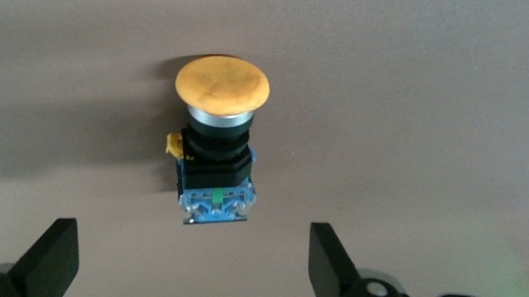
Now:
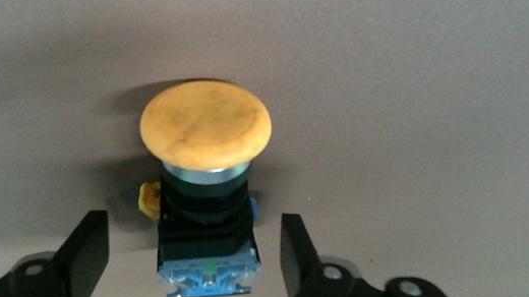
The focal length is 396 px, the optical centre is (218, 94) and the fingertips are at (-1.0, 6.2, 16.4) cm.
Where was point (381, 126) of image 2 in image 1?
[361, 96]
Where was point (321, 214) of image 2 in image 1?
[301, 166]
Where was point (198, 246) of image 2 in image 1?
[211, 177]
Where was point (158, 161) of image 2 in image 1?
[187, 111]
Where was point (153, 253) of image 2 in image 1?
[168, 193]
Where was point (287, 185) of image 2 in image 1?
[276, 141]
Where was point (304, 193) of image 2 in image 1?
[289, 149]
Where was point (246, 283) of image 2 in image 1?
[244, 212]
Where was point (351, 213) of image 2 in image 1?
[325, 166]
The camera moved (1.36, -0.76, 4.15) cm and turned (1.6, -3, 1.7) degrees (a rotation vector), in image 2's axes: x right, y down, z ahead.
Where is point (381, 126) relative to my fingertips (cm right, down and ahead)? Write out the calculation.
Same point in image 1: (361, 96)
Lens distortion: small
Without the rotation = (361, 96) rotated by (-1.6, 3, -1.7) degrees = (385, 103)
Parallax in y = 103 - 126 = -23 px
Pixels from centre = 103 - 94 = 9 px
Depth = (focal length * move down - pixels from centre * move ahead) / parallax = (396 * (-0.76) - 9 * 4.15) / (-23) = (-300.96 - 37.35) / (-23) = -338.31 / (-23) = 14.7 cm
Right of the camera = (x - centre x) * depth / focal length = (381 - 218) * 14.7 / 396 = 6.1 cm
Down from the camera = (y - centre y) * depth / focal length = (126 - 94) * 14.7 / 396 = 1.2 cm
Offset = (right, down, depth) - fingertips = (6.1, 1.2, 14.7) - (-1.0, 6.2, 16.4) = (7.1, -5.0, -1.7) cm
Is that point where the fingertips would close? no
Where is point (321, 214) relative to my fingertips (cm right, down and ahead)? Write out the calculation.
Same point in image 1: (301, 166)
Lens distortion: small
Without the rotation = (301, 166) rotated by (-1.6, 3, -1.7) degrees = (326, 176)
Parallax in y = 176 - 214 = -38 px
Pixels from centre = 176 - 94 = 82 px
Depth = (focal length * move down - pixels from centre * move ahead) / parallax = (396 * (-0.76) - 82 * 4.15) / (-38) = (-300.96 - 340.3) / (-38) = -641.26 / (-38) = 16.9 cm
Right of the camera = (x - centre x) * depth / focal length = (321 - 218) * 16.9 / 396 = 4.4 cm
Down from the camera = (y - centre y) * depth / focal length = (214 - 94) * 16.9 / 396 = 5.1 cm
Offset = (right, down, depth) - fingertips = (4.4, 5.1, 16.9) - (-1.0, 6.2, 16.4) = (5.4, -1.1, 0.5) cm
Is that point where the fingertips would close? no
